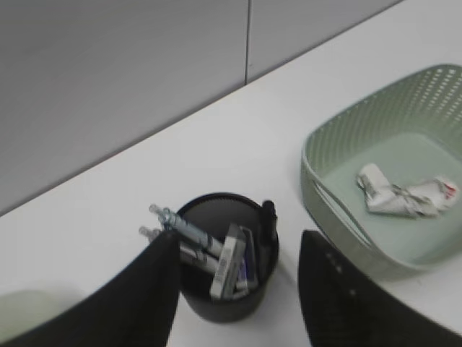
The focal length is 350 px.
For the arm to point straight at the pen holder at pixel (x=222, y=311), its up/down shift in the gripper's own frame is 4.2 inches down.
Projected onto the approach axis, the distance from the fingertips to the waste paper at pixel (x=404, y=196) comes to 8.4 inches.
Lining my fingers up with the pen holder at pixel (x=222, y=311) takes a sideways move of 0.4 inches to the left.
The estimated depth of the pen holder at pixel (x=222, y=311) from the camera is 9.5 inches.
The left-right offset of the waste paper at pixel (x=404, y=196) with respect to the end effector is 6.4 inches to the right.
